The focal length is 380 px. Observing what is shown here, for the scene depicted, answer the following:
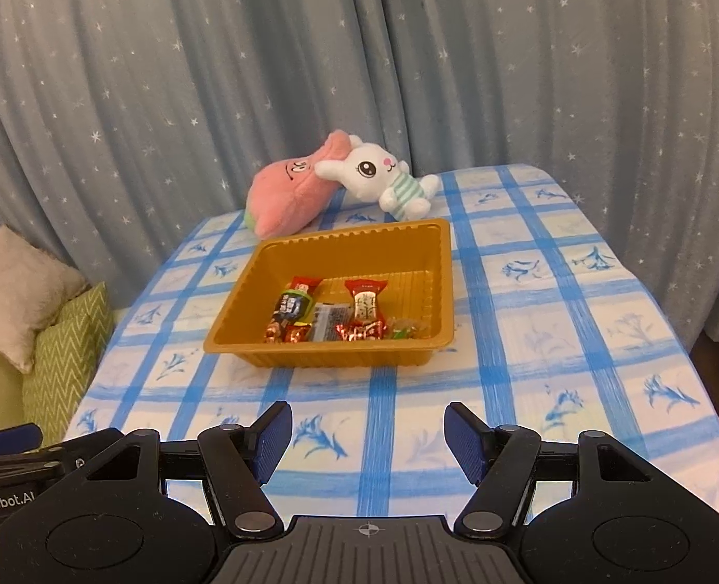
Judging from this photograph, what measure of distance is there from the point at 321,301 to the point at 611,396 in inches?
14.90

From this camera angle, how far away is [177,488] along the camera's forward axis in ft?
1.01

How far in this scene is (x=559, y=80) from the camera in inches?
27.05

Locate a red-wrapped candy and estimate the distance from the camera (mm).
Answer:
(365, 300), 449 mm

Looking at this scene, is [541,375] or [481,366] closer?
[541,375]

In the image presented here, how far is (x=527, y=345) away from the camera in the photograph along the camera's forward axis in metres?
0.39

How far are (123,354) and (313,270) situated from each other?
34.2 centimetres

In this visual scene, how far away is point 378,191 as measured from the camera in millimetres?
599

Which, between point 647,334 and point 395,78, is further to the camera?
point 395,78

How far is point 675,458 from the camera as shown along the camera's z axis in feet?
0.77

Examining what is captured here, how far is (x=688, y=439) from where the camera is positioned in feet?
0.79

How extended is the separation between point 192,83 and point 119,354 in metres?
0.61

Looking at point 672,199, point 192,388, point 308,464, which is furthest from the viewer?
point 672,199

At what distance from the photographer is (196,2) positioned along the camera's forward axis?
24.37 inches

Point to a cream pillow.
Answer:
(10, 295)

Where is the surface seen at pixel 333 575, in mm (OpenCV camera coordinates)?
(-4, 39, 43)

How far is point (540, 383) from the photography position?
347 millimetres

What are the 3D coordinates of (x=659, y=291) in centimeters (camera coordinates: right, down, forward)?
(98.4, -1.9, 100.1)

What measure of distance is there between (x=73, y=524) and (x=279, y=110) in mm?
926
